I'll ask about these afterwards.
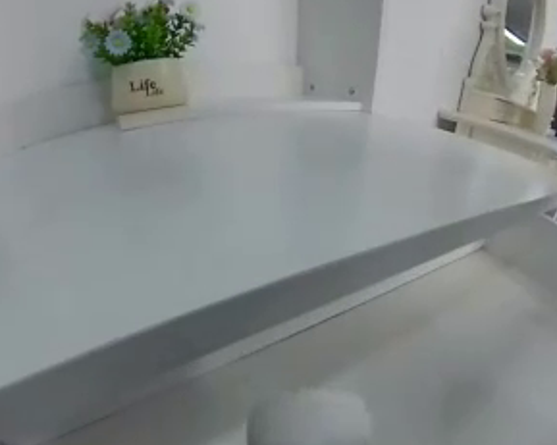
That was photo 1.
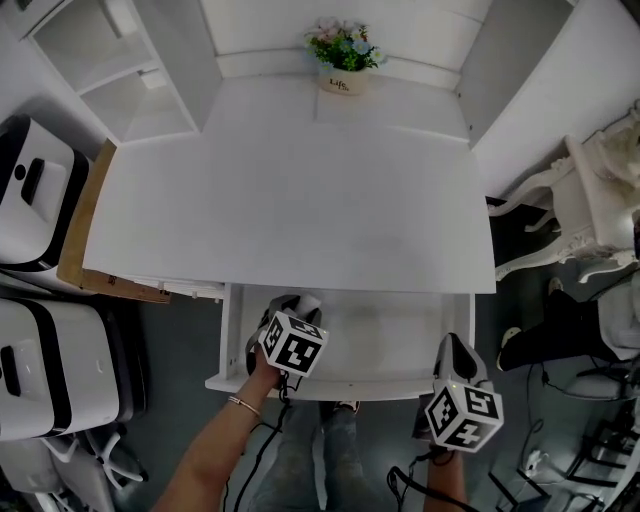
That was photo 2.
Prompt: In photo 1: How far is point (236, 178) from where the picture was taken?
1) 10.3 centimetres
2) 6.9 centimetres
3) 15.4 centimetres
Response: 3)

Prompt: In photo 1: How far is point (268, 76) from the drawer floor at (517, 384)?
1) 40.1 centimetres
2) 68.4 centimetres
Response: 2)

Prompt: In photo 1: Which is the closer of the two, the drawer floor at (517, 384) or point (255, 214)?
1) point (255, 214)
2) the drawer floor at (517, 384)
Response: 1)

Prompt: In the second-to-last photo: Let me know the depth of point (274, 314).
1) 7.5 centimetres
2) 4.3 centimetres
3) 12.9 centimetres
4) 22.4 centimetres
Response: 1)

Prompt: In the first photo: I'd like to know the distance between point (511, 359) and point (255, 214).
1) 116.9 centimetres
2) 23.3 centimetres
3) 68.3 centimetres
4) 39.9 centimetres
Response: 2)

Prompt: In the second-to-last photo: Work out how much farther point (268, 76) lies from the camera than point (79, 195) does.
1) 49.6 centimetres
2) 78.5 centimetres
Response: 1)

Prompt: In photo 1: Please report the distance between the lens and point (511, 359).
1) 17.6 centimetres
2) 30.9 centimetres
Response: 1)

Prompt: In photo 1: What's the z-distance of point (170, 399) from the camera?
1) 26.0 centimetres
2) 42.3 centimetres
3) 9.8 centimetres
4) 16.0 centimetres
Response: 4)

